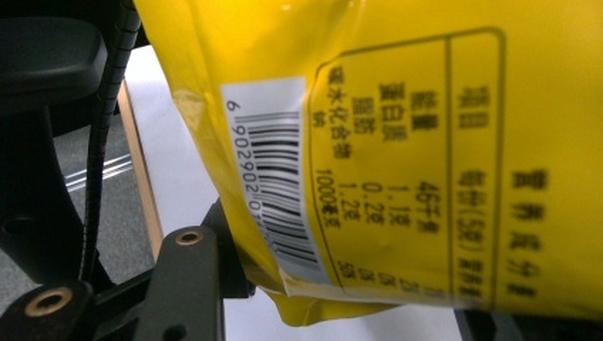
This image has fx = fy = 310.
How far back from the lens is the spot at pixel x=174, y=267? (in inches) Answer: 2.7 in
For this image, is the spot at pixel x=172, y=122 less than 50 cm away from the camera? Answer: Yes
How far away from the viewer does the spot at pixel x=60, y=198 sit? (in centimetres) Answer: 25.6 cm
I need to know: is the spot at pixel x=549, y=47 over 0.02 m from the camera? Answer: Yes
